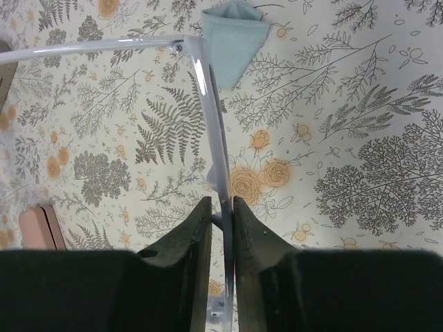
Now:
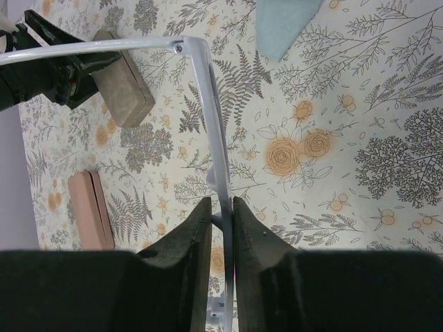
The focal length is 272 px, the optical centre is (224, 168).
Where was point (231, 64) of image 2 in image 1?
[184, 92]
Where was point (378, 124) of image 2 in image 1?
[334, 154]
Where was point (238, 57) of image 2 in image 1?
[190, 85]
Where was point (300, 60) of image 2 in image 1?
[253, 89]
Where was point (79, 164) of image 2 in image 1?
[31, 198]
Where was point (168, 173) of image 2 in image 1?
[128, 206]
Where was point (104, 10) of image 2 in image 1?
[44, 32]
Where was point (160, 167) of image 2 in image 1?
[119, 199]
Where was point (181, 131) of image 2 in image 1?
[137, 161]
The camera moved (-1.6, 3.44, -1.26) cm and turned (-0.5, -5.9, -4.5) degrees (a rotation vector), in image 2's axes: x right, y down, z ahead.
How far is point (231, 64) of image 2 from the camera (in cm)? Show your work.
Same point in image 1: (184, 92)
Lens distortion: small
Corrected for the turn = (184, 92) rotated by (0.5, 5.9, 4.5) degrees = (218, 88)
Disparity in y = 88 − 64 = 24 px
Pixels from centre = 88 − 168 = -80 px
Depth = (focal length × move down − pixels from centre × move ahead) / disparity = (272 × 3.44 − (-80) × (-1.26)) / 24 = (935.68 − 100.8) / 24 = 834.88 / 24 = 34.8 cm
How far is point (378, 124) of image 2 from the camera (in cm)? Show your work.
Same point in image 1: (334, 154)
Lens distortion: small
Corrected for the turn = (334, 154) rotated by (0.5, 5.9, 4.5) degrees = (369, 161)
Disparity in y = 161 − 124 = 37 px
Pixels from centre = 161 − 168 = -7 px
Depth = (focal length × move down − pixels from centre × move ahead) / disparity = (272 × 3.44 − (-7) × (-1.26)) / 37 = (935.68 − 8.82) / 37 = 926.86 / 37 = 25.1 cm
